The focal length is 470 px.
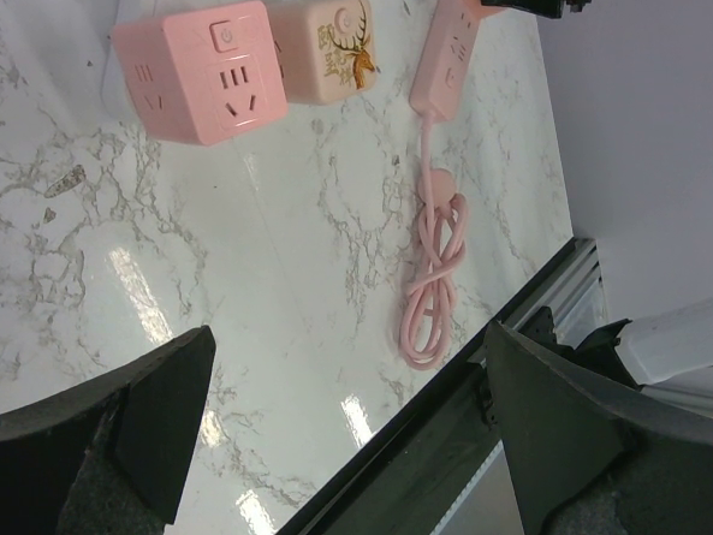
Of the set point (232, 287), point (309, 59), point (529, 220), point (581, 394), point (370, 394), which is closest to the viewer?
point (581, 394)

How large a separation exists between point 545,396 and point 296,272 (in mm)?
292

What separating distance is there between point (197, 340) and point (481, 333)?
48.7cm

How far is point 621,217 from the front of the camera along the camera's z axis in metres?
0.757

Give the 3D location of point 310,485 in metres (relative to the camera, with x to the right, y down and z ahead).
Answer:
(-0.039, 0.184, 0.393)

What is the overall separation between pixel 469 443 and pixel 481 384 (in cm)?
7.0

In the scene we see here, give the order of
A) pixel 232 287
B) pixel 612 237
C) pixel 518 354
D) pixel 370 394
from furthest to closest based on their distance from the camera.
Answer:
pixel 612 237
pixel 370 394
pixel 232 287
pixel 518 354

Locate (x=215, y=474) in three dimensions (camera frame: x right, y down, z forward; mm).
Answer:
(-101, 149, 334)

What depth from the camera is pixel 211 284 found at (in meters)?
0.329

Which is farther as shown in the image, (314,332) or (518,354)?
(314,332)

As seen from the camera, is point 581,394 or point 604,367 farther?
point 604,367

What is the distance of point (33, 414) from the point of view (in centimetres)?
7.9

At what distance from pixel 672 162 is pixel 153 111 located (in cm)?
71.0

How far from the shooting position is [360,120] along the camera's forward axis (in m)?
0.423

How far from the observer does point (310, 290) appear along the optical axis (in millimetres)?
389

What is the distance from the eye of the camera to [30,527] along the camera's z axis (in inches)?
2.55

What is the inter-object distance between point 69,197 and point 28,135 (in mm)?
38

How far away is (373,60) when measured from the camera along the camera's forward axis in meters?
0.307

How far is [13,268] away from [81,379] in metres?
0.073

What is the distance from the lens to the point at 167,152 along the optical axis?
1.005ft

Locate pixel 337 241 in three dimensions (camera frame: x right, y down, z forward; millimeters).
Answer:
(-17, -23, 408)

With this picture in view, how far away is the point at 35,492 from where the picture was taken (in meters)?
0.065
